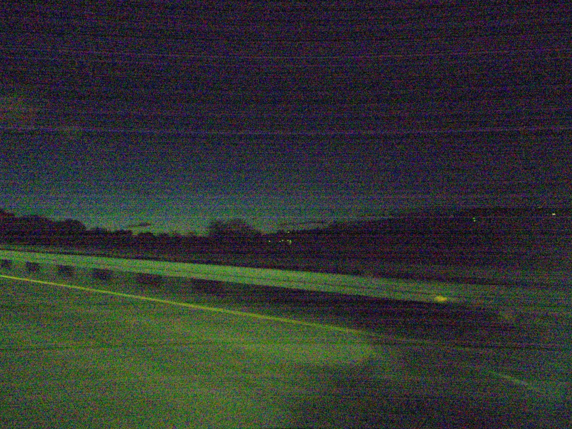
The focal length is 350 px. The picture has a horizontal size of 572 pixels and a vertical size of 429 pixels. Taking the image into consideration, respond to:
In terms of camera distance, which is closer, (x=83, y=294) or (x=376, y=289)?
(x=83, y=294)

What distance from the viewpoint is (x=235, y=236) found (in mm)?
44395

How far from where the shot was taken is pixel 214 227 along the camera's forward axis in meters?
45.0

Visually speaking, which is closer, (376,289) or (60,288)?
(60,288)

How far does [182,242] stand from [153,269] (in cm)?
2945

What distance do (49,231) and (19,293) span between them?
91.0 ft

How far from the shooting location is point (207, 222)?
45202mm

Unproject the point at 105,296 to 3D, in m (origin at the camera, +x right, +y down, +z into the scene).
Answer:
(-3.82, 1.67, 7.41)

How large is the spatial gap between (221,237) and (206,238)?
101 inches

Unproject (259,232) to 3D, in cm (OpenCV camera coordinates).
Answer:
(-379, 249, 4824)

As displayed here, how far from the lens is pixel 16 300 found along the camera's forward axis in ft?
23.0

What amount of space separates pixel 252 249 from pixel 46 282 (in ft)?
114

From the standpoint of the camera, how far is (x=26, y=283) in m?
9.11

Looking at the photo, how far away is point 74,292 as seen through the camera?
7.92 metres

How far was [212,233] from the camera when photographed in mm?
45036

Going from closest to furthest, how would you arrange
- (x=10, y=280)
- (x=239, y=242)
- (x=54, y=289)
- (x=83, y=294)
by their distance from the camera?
(x=83, y=294) < (x=54, y=289) < (x=10, y=280) < (x=239, y=242)

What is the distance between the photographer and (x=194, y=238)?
3706 centimetres

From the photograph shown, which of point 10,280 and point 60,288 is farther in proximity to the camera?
point 10,280

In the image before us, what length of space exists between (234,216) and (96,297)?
3753 cm

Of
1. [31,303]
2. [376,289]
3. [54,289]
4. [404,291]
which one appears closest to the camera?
[31,303]

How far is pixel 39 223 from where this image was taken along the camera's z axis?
31377 millimetres

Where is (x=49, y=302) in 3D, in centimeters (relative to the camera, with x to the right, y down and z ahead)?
(-462, 166, 684)

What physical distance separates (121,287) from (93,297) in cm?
123
